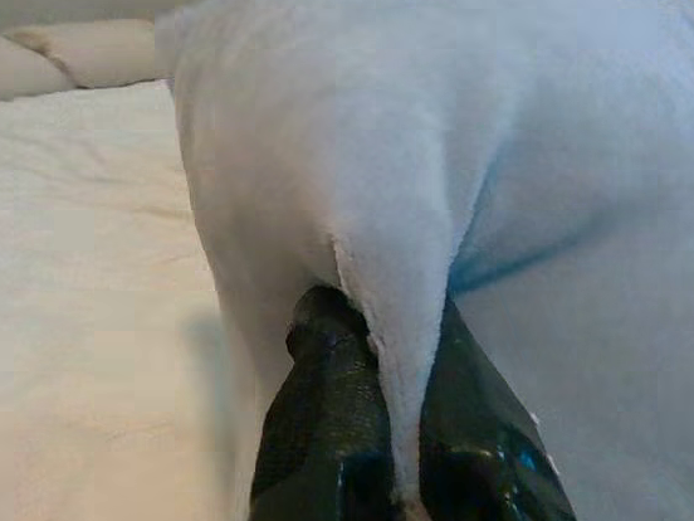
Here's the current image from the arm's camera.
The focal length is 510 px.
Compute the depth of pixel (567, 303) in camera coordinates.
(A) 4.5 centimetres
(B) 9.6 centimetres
B
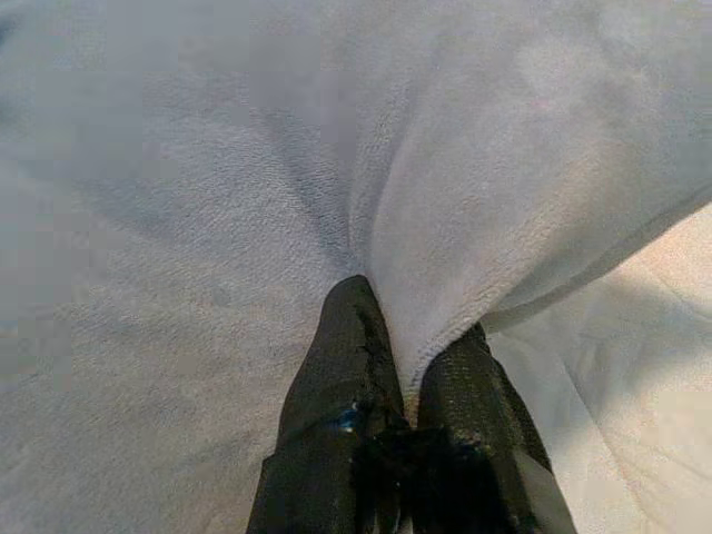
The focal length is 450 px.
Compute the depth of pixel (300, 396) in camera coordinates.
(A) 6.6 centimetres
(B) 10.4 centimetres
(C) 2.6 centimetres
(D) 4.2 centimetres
A
